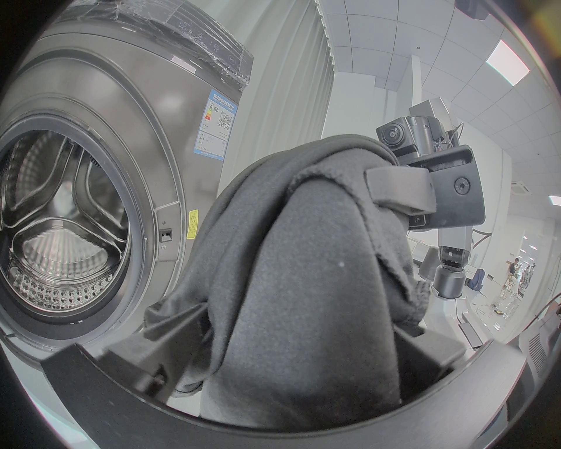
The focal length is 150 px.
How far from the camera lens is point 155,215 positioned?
0.189 m

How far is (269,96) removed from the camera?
0.854 m

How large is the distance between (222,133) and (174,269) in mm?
261

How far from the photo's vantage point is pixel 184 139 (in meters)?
0.181

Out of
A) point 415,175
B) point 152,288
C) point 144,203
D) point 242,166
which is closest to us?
point 415,175

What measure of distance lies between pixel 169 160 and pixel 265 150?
101.3 cm

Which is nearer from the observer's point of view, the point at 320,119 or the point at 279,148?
the point at 279,148

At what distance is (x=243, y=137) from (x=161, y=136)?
0.849 meters

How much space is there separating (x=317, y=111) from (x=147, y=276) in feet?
7.589

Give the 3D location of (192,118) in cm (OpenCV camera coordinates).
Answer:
(-12.9, -15.5, 17.5)

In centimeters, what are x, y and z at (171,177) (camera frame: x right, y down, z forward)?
(-16.0, -6.9, 18.9)

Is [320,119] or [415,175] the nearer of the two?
[415,175]

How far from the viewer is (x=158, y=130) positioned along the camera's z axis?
144 millimetres

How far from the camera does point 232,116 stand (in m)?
0.235

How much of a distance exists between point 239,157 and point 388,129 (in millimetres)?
963

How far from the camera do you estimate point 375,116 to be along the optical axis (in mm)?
1835

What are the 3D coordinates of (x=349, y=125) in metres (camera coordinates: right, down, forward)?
(1.094, -1.579, 2.026)

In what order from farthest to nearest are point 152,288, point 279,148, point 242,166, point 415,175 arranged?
point 279,148, point 242,166, point 152,288, point 415,175

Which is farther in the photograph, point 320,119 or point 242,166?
point 320,119

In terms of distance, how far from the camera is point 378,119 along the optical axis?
1.827m

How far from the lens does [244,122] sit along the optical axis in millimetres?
765

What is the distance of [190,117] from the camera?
0.172m

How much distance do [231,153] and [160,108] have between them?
74.2 centimetres
